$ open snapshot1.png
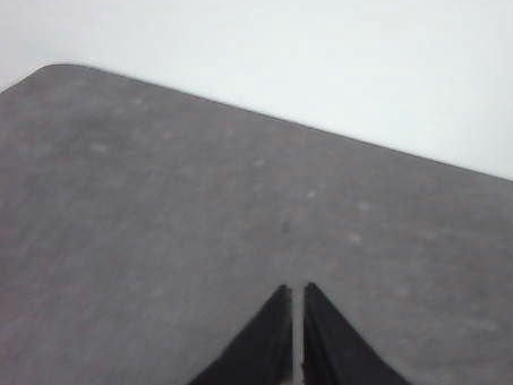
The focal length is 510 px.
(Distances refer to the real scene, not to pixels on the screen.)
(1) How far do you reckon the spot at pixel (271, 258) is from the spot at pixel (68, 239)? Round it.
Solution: 17 cm.
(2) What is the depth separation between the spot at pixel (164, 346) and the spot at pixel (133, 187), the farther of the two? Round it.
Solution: 15 cm.
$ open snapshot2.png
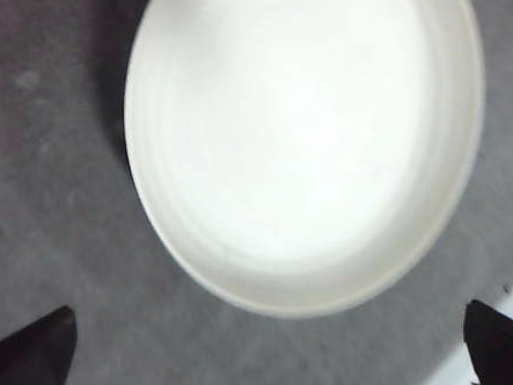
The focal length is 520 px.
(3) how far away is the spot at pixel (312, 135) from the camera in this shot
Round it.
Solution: 28 cm.
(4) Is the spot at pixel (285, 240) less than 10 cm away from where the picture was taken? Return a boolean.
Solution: False
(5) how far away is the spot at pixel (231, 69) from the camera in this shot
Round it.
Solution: 26 cm.
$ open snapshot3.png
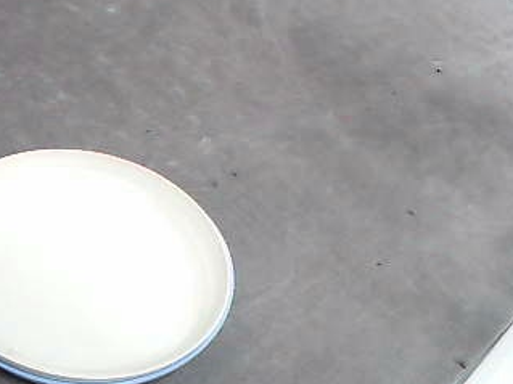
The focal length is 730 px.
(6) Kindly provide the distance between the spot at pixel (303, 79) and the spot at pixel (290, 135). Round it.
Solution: 10 cm.
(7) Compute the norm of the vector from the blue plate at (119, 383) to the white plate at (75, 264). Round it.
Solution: 10 cm.
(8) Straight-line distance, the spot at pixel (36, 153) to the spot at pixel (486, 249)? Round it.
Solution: 40 cm.
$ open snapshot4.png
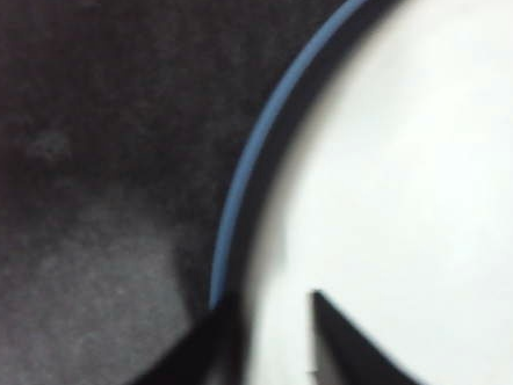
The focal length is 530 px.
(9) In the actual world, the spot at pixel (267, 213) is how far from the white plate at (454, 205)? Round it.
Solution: 6 cm.
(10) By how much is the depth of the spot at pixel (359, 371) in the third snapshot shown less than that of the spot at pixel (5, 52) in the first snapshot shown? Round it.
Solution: 20 cm.
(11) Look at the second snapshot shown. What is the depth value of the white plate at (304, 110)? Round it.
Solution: 28 cm.
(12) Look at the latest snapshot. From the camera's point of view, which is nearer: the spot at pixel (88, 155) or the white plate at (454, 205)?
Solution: The spot at pixel (88, 155).
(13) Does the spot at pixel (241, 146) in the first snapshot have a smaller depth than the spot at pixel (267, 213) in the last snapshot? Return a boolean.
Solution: False
